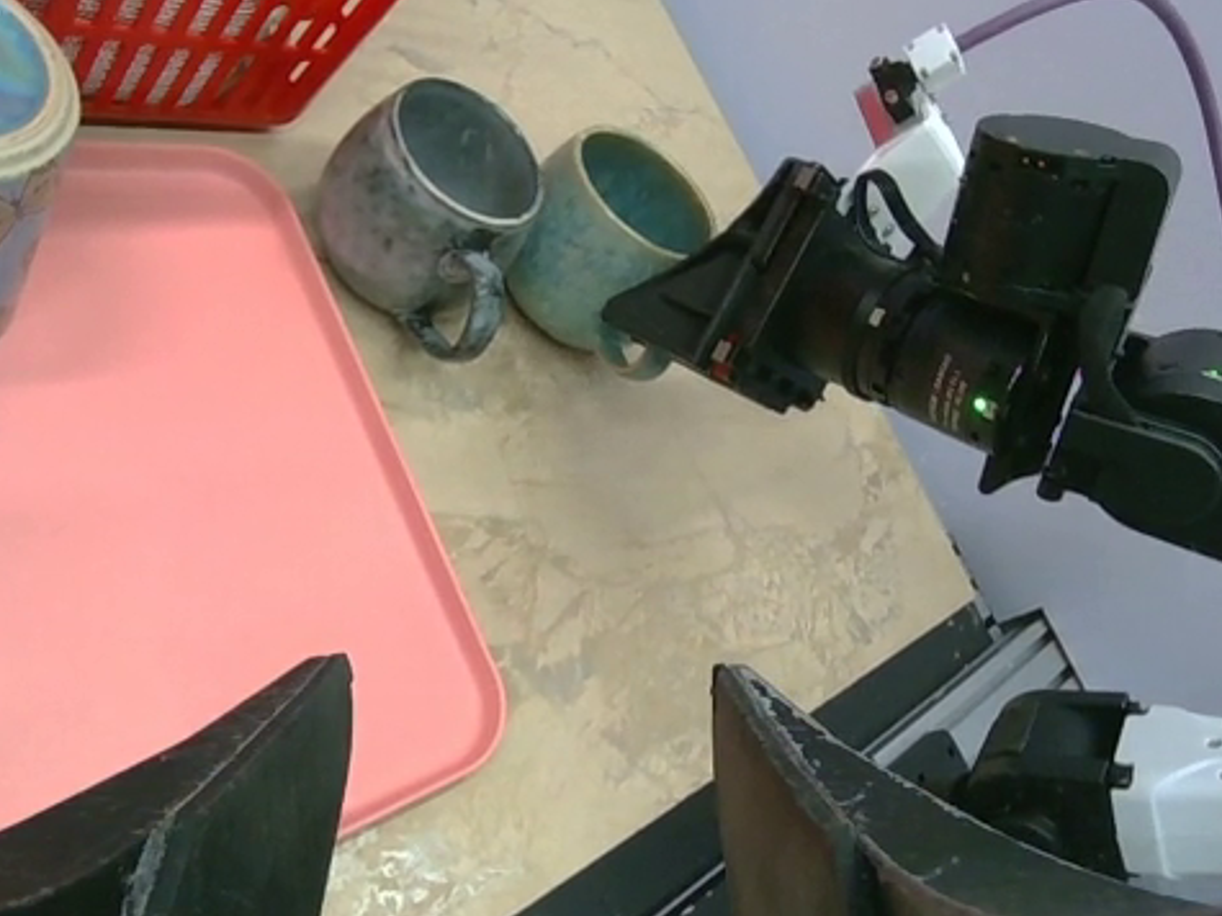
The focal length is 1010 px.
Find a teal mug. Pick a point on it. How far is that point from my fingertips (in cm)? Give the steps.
Where the fingertips would meet: at (529, 689), depth ≈ 14.8 cm
Teal mug: at (608, 219), depth ≈ 48.7 cm
Forward = object depth − fingertip depth = 48.7 − 14.8 = 33.9 cm
Right of the fingertips ≈ 1.9 cm
Down from the fingertips ≈ -17.2 cm
Straight-line distance = √(forward² + right² + down²) = √(33.9² + 1.9² + (-17.2)²) = 38.1 cm
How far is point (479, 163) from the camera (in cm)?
48.3
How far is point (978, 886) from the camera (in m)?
0.072
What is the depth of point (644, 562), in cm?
53.7
